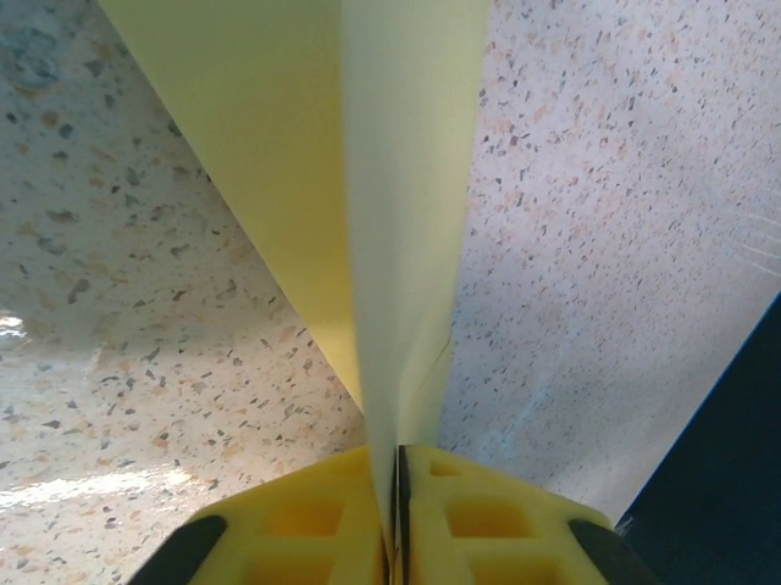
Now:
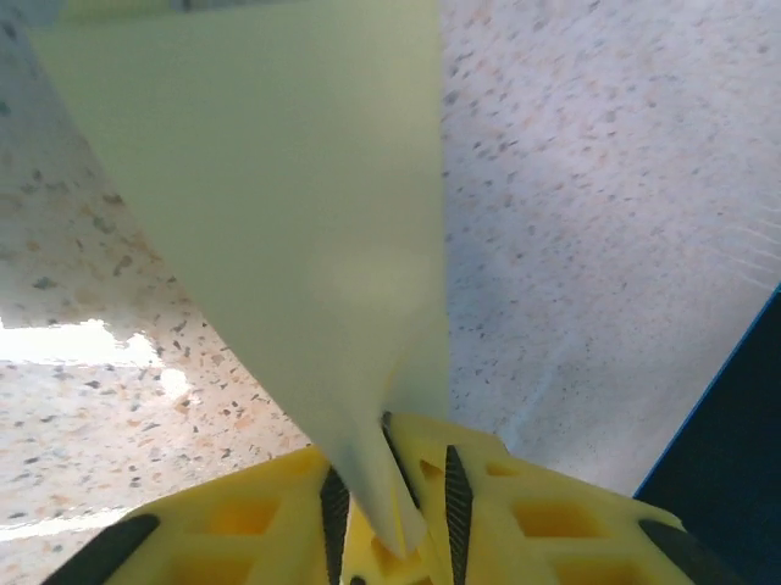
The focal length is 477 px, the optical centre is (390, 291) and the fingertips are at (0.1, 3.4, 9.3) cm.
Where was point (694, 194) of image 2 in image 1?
[715, 184]
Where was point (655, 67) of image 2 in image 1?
[679, 48]
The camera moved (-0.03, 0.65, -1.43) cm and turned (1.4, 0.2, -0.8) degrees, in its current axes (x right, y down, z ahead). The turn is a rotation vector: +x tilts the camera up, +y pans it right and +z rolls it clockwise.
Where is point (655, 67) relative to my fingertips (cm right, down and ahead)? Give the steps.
Match in image 1: (679, 48)
Lens distortion: small
With the camera's turn undone = (679, 48) rotated by (-1.4, -0.2, 0.8) degrees = (677, 67)
Parallax in x = 677 − 655 = 22 px
Pixels from centre = 677 − 390 = 287 px
Depth = (focal length × move right − pixels from centre × move ahead) ÷ parallax = (477 × (-0.03) − 287 × (-1.43)) ÷ 22 = (-14.31 − (-410.41)) ÷ 22 = 396.1 ÷ 22 = 18.0 cm
Right of the camera ≈ 10.2 cm
Down from the camera ≈ -8.6 cm
From the fingertips = (right, down, depth) − fingertips = (10.2, -8.6, 18.0) − (0.1, 3.4, 9.3) = (10.1, -12.0, 8.7) cm
If I closed now, would that point be between the fingertips? no
